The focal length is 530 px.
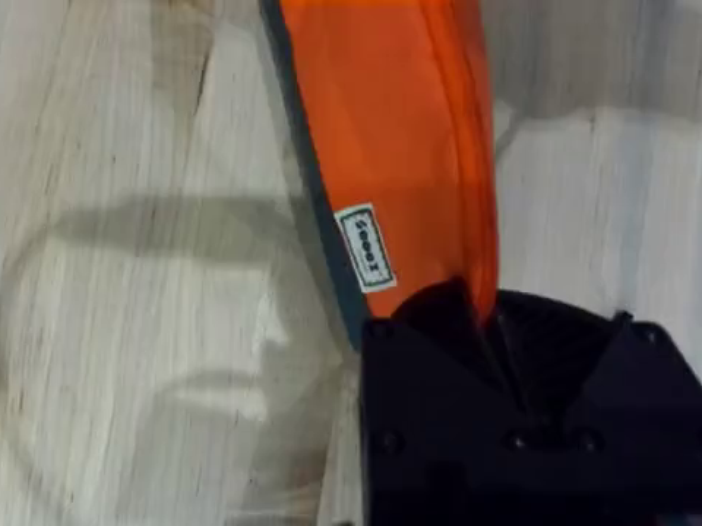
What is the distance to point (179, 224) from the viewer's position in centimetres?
26.2

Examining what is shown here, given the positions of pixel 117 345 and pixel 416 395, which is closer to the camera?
pixel 416 395

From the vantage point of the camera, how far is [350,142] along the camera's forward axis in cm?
22.1

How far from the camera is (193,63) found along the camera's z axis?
266 millimetres

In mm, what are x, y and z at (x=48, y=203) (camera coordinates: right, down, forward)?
(-144, -28, 253)

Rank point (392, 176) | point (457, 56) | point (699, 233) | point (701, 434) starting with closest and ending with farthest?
1. point (701, 434)
2. point (457, 56)
3. point (392, 176)
4. point (699, 233)

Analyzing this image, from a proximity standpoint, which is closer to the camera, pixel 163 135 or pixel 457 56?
pixel 457 56

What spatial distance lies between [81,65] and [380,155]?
158mm

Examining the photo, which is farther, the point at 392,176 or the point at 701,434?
the point at 392,176

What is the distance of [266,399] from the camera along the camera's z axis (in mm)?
266

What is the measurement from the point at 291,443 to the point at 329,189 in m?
0.13

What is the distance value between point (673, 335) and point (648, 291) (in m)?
0.03

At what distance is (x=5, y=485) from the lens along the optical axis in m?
0.25

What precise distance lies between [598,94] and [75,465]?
33.6 centimetres

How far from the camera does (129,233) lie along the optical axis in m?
0.26

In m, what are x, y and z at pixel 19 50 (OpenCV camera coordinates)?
(-0.157, -0.101, 0.253)

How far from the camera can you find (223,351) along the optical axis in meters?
0.26

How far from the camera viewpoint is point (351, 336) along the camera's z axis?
268 millimetres

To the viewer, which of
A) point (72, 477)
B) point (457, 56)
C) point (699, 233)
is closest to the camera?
point (457, 56)

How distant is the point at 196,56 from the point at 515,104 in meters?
0.17

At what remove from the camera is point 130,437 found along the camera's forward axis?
0.837 feet

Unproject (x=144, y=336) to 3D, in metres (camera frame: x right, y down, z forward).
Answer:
(-0.100, 0.036, 0.258)

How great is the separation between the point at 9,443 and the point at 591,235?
31.5 cm
